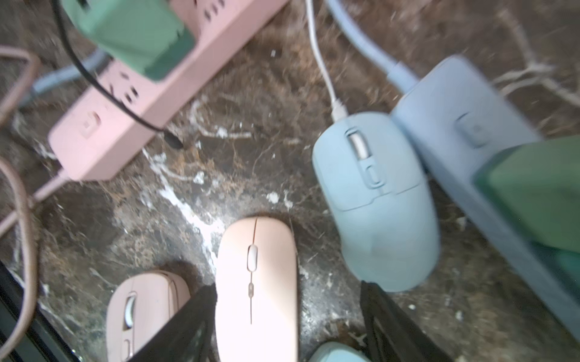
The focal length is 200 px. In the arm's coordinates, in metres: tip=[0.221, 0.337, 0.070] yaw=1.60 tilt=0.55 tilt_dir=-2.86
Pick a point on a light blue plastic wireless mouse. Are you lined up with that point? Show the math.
Light blue plastic wireless mouse: pixel (376, 204)
Going straight down, the gripper lands at: (299, 264)
Error right in the picture ≈ 0.044 m
Error up in the picture ≈ 0.040 m
Picture right, in the arm's axes = (cos(yaw), sin(yaw)) = (cos(1.60), sin(1.60)) = (-0.029, 1.000)
Picture up, in the arm's axes = (-sin(yaw), cos(yaw)) = (-1.000, -0.029)
Move = error right · picture right + error up · picture up = 0.044 · (-0.029, 1.000) + 0.040 · (-1.000, -0.029) = (-0.041, 0.043) m
Goal = tip + move = (0.221, 0.337) + (-0.041, 0.043) = (0.180, 0.380) m
Distance to move = √((-0.041)² + 0.043²) = 0.059 m
Lined up (within 0.02 m)? 0.059 ≥ 0.02, so no
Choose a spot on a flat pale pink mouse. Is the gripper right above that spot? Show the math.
Flat pale pink mouse: pixel (257, 275)
Going straight down, the gripper lands at: (299, 264)
Error right in the picture ≈ -0.027 m
Error up in the picture ≈ -0.005 m
Picture right, in the arm's axes = (cos(yaw), sin(yaw)) = (cos(1.60), sin(1.60)) = (-0.029, 1.000)
Picture up, in the arm's axes = (-sin(yaw), cos(yaw)) = (-1.000, -0.029)
Move = error right · picture right + error up · picture up = -0.027 · (-0.029, 1.000) + (-0.005) · (-1.000, -0.029) = (0.006, -0.027) m
Goal = tip + move = (0.221, 0.337) + (0.006, -0.027) = (0.227, 0.310) m
Distance to move = √(0.006² + (-0.027)²) = 0.028 m
Lined up (within 0.02 m)? 0.028 ≥ 0.02, so no
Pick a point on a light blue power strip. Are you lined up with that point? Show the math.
Light blue power strip: pixel (464, 125)
Going straight down, the gripper lands at: (299, 264)
Error right in the picture ≈ 0.092 m
Error up in the picture ≈ 0.080 m
Picture right, in the arm's axes = (cos(yaw), sin(yaw)) = (cos(1.60), sin(1.60)) = (-0.029, 1.000)
Picture up, in the arm's axes = (-sin(yaw), cos(yaw)) = (-1.000, -0.029)
Move = error right · picture right + error up · picture up = 0.092 · (-0.029, 1.000) + 0.080 · (-1.000, -0.029) = (-0.083, 0.090) m
Goal = tip + move = (0.221, 0.337) + (-0.083, 0.090) = (0.138, 0.427) m
Distance to move = √((-0.083)² + 0.090²) = 0.122 m
Lined up (within 0.02 m)? 0.122 ≥ 0.02, so no
